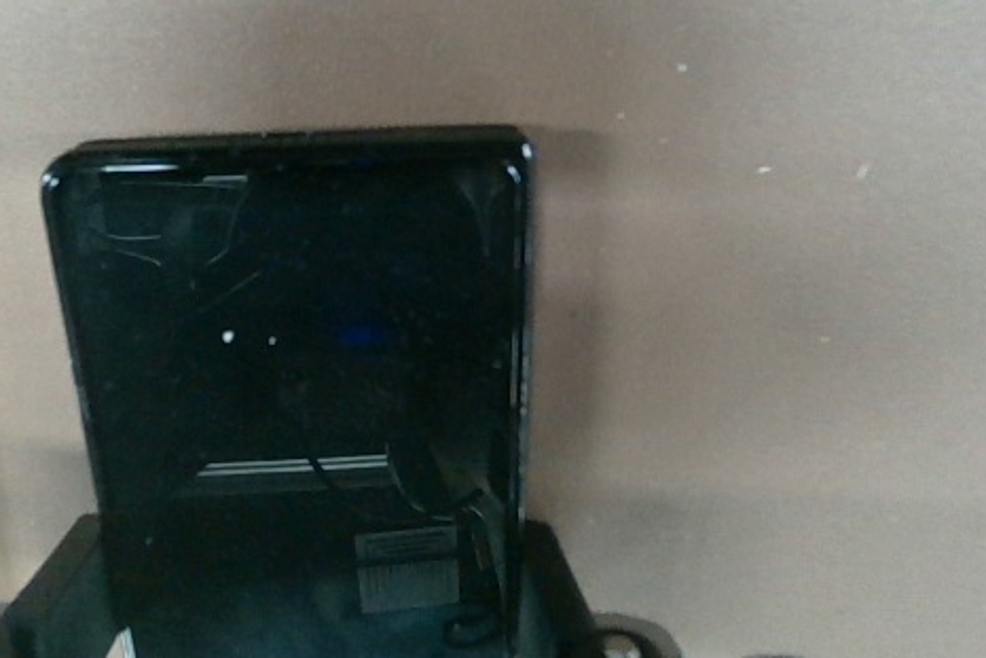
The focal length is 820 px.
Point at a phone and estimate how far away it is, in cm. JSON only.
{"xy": [295, 309], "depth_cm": 11.7}
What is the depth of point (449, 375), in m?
0.121
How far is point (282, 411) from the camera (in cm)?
12.4
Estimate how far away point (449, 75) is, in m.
0.121
